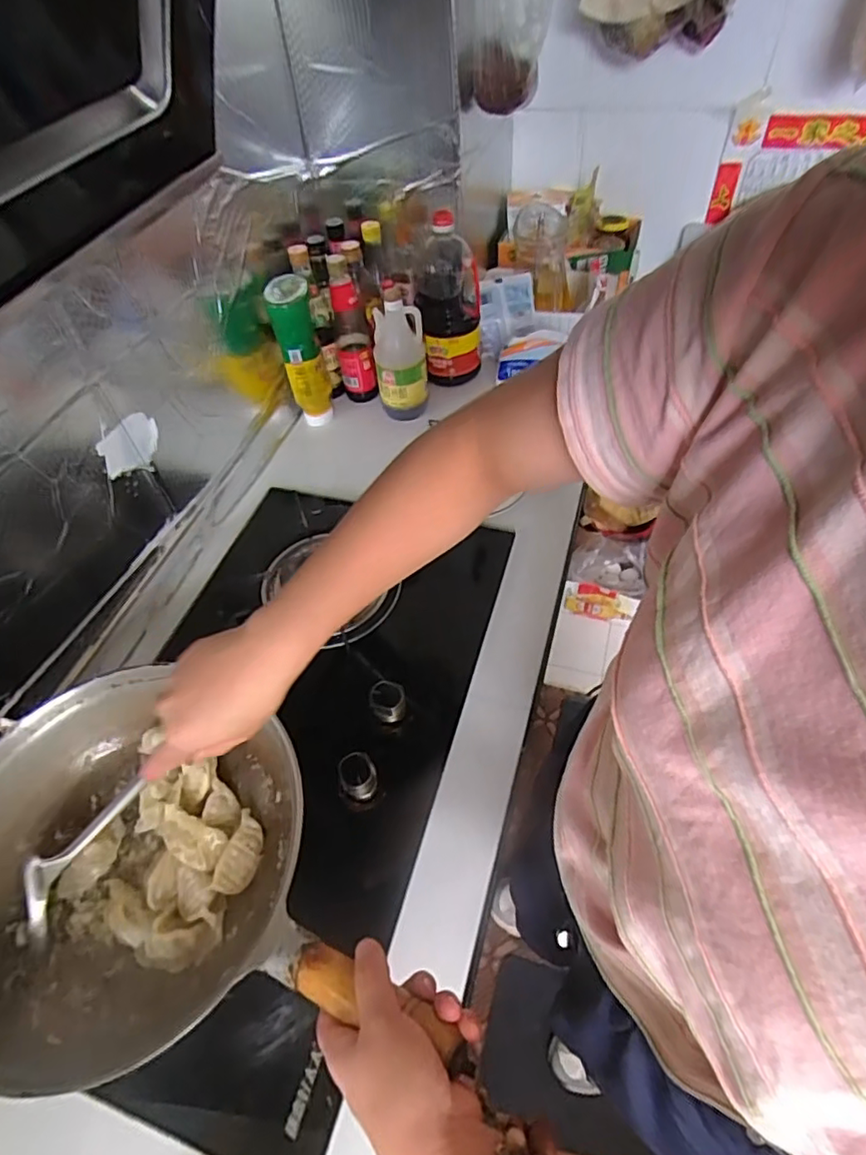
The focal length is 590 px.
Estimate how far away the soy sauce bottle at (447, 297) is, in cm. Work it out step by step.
Endpoints: (442, 208), (454, 386)
Actual size ≈ 30.8 cm
Size in pixels = √((454 − 442)² + (386 − 208)²) = 178 px
Depth = focal length × actual size ÷ size in pixels = 590 × 30.8 ÷ 178 = 102.1 cm
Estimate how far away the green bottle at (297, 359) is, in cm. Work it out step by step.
Endpoints: (281, 275), (318, 427)
Actual size ≈ 26.1 cm
Size in pixels = √((318 − 281)² + (427 − 275)²) = 156 px
Depth = focal length × actual size ÷ size in pixels = 590 × 26.1 ÷ 156 = 98.7 cm
